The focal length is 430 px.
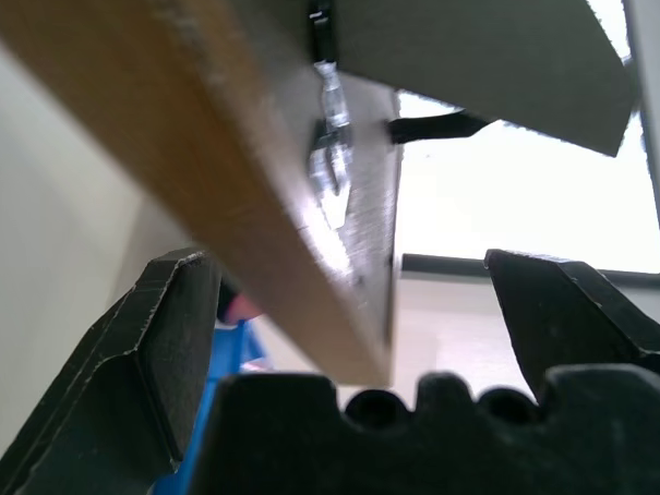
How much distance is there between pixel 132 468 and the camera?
63mm

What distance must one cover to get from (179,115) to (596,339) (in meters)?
0.076

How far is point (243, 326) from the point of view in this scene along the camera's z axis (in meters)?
0.432

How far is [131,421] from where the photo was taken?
0.205 ft

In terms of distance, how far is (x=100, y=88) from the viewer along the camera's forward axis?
65 mm

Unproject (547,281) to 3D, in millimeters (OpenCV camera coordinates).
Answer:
(42, 7, 82)

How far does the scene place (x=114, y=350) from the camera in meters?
0.060

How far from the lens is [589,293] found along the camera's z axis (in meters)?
0.072

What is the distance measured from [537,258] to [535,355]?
0.76 inches

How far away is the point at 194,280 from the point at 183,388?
20 mm

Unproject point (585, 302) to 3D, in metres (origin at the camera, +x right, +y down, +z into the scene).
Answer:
(0.043, 0.009, 0.072)

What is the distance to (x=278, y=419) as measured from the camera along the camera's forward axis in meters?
0.049

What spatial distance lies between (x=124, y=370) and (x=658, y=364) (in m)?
0.075

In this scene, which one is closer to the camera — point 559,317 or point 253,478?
point 253,478

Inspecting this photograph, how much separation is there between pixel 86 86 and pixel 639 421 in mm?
86

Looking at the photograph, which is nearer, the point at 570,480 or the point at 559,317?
the point at 570,480

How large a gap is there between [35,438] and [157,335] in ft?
0.064

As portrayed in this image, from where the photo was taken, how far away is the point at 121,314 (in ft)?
0.220

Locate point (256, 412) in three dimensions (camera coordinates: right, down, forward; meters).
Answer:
(-0.008, 0.019, 0.050)

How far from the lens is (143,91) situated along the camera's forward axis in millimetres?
66
